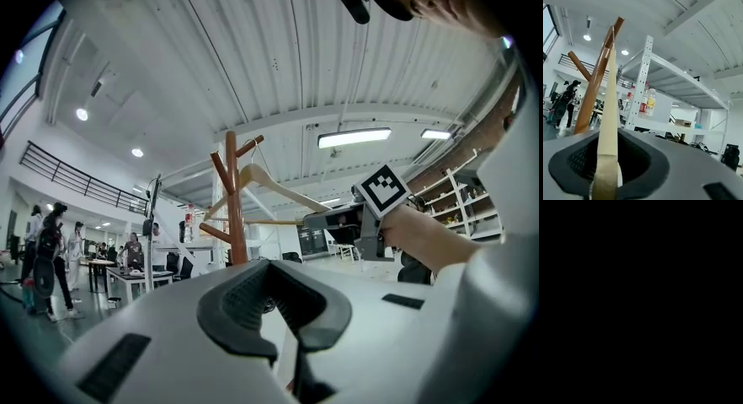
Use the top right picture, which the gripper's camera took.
How far back from the lens is point (648,118)?
A. 595 mm
B. 191 mm
C. 337 mm
=> A.
How far back from the lens is point (682,48)?
A. 17566 mm
B. 3792 mm
C. 1762 mm
D. 8162 mm
=> C.
How far back from the lens is point (626,115)?
A. 323 mm
B. 654 mm
C. 160 mm
=> B.
How far back from the lens is point (659,22)?
A. 2035 mm
B. 1231 mm
=> B.
How far back from the lens is point (649,6)?
A. 466 mm
B. 967 mm
C. 2005 mm
=> B.
How far back from the lens is point (647,70)?
A. 1057 mm
B. 569 mm
C. 306 mm
=> B.
How far is point (624,113) from me, looking through this camera?
A. 701 mm
B. 457 mm
=> A.
In three-dimensional space, how far apart are point (648,118) and point (624,113)?
A. 200 mm
B. 133 mm
=> A.
